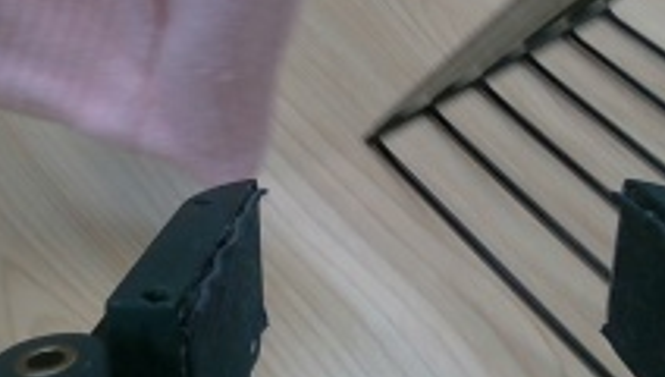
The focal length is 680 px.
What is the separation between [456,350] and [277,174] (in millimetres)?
103

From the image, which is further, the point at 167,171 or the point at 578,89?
the point at 578,89

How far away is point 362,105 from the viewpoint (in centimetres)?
31.2

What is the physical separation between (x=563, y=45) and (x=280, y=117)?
5.85 inches

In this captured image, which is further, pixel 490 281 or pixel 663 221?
pixel 490 281

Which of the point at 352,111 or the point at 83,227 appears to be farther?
the point at 352,111

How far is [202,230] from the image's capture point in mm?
88

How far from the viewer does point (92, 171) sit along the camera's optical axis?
0.941ft

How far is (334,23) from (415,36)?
4.2 centimetres

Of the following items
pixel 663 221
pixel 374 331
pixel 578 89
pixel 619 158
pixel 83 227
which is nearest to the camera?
pixel 663 221

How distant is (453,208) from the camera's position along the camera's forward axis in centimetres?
27.7

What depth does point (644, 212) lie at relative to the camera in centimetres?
8.9

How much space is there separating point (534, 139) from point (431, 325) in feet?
0.344

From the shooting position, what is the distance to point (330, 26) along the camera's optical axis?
1.128 ft

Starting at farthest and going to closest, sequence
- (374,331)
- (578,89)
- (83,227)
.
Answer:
(578,89) → (83,227) → (374,331)

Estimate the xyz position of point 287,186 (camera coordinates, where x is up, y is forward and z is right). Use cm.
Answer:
(0.1, 28.4, -1.8)

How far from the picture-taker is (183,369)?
72mm

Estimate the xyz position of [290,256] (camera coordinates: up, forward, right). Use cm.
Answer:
(-2.6, 26.4, -1.6)

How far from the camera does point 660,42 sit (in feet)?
1.118

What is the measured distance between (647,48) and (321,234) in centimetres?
19.9

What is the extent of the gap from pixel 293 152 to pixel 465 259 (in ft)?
0.284

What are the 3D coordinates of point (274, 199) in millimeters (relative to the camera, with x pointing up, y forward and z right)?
(-4, 279, -23)

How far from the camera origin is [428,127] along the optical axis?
0.305 m
